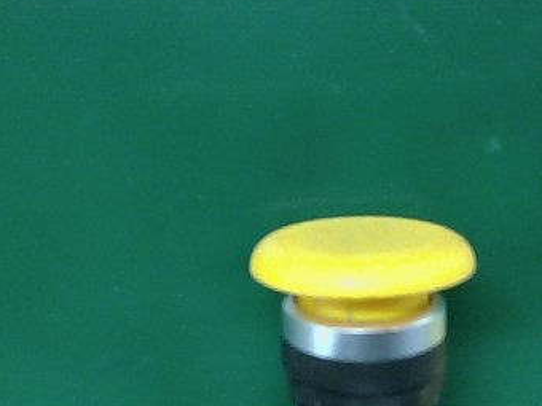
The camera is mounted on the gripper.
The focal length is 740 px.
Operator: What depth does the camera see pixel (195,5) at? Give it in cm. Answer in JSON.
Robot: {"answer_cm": 14.9}
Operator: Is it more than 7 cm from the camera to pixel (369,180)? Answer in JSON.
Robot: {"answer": true}
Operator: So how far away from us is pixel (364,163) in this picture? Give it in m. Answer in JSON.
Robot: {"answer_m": 0.153}
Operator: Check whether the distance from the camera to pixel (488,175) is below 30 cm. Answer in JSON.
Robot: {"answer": true}
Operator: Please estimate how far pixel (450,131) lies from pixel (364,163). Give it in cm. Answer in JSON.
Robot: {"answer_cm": 1.9}
